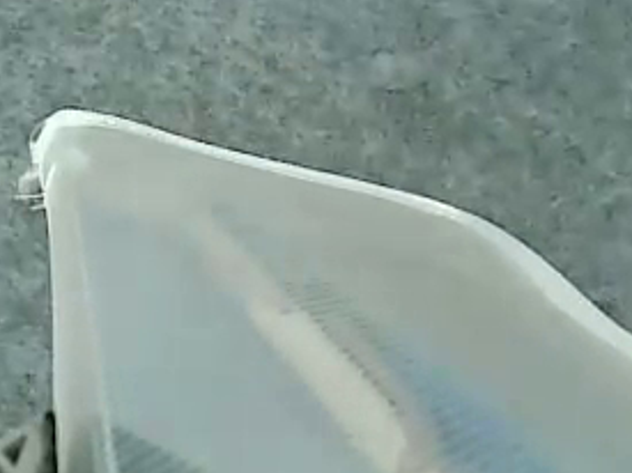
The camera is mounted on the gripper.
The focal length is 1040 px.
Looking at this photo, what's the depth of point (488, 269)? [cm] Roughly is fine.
About 32cm.

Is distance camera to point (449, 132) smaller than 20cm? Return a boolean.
False

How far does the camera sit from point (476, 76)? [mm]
About 369mm.

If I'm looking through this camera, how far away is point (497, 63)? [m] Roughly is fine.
About 0.37m.

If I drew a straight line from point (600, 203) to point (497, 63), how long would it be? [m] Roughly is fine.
About 0.06m.

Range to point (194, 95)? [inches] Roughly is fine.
About 13in.

